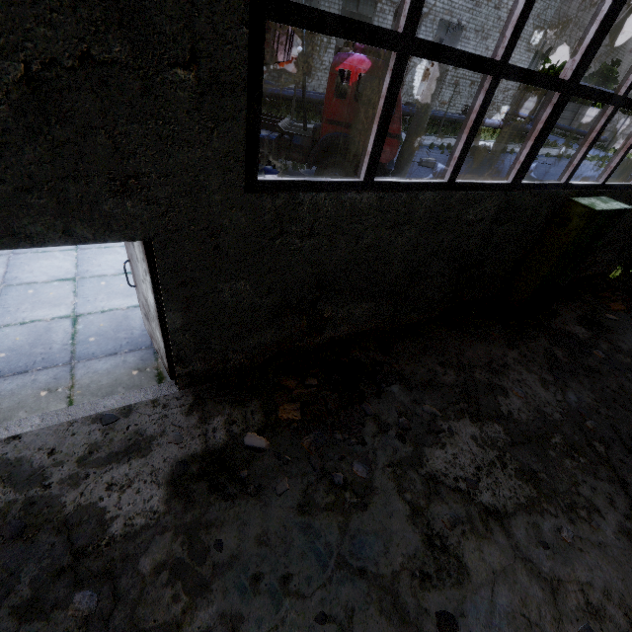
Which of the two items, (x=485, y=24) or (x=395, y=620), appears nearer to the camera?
(x=395, y=620)

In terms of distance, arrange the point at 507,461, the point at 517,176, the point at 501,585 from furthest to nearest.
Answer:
the point at 517,176
the point at 507,461
the point at 501,585

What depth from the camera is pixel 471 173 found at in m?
17.0

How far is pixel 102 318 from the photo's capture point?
4.98m

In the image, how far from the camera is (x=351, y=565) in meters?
3.07

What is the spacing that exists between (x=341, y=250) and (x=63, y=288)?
480 cm

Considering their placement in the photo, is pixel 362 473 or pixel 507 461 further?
pixel 507 461

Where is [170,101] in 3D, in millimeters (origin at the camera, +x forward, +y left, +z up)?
(2176, 1003, 1479)

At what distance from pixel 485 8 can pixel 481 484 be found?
122 ft

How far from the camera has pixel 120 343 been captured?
184 inches

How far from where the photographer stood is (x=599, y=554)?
3541 mm

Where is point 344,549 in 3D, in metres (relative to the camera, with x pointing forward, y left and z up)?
(3.16, -0.28, -2.33)

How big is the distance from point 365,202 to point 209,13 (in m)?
2.06

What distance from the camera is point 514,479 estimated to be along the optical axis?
13.3 feet

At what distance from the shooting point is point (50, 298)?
5.10 meters

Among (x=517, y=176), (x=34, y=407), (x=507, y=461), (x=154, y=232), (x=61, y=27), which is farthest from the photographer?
(x=517, y=176)

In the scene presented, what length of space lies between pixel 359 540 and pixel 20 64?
4.51 metres

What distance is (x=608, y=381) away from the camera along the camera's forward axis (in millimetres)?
5820

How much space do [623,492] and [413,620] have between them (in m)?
3.48

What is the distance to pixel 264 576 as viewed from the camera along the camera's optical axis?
9.50 feet

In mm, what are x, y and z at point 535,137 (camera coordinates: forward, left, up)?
(4141, -2879, 2336)

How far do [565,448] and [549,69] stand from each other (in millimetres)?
64771

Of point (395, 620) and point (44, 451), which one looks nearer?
point (395, 620)
